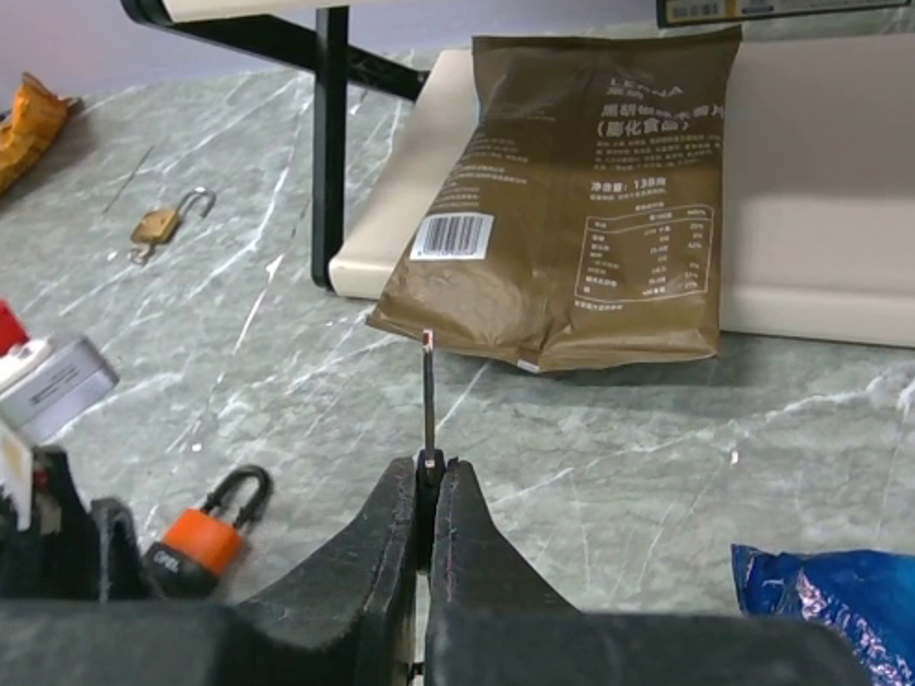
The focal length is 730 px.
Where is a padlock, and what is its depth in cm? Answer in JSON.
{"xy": [198, 546], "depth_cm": 40.6}
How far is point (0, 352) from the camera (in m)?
0.29
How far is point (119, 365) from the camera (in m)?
0.55
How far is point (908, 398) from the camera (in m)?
0.36
